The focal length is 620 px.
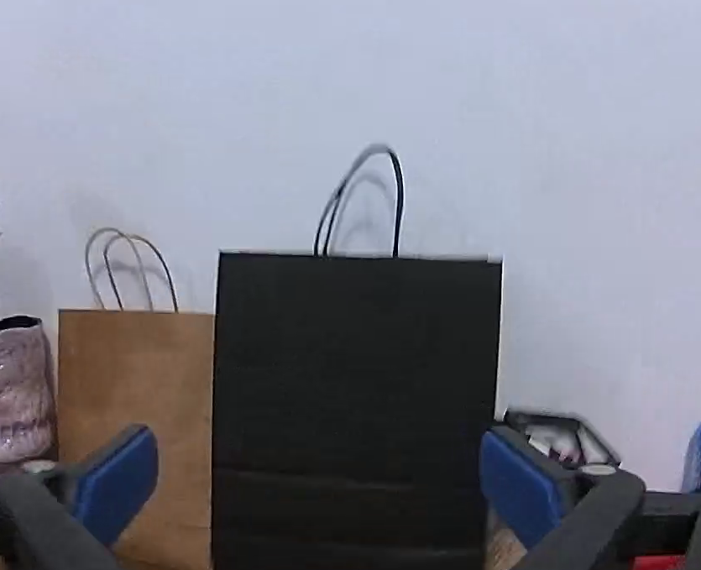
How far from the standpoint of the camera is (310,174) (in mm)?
635

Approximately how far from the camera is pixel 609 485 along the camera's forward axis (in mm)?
89

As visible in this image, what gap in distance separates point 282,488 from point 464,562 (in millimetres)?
180

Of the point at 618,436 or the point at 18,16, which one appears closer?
the point at 618,436

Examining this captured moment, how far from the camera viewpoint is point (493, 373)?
0.513 m

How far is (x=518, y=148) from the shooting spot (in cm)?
60.9

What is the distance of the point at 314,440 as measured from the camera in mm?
537

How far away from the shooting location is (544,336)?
2.025 ft

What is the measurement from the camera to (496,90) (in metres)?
0.608

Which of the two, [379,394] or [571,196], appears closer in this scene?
[379,394]

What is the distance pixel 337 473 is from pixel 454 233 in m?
0.260

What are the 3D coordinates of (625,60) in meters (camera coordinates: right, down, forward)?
(0.294, -0.238, 0.588)

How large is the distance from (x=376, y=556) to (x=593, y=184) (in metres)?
0.419

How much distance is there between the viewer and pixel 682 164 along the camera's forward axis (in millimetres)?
587

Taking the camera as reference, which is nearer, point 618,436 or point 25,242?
point 618,436

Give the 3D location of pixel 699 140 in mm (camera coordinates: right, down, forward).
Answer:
(375, -154, 583)

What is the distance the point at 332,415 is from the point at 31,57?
0.564 metres

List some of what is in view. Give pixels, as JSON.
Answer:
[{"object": "brown bag", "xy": [133, 412]}]
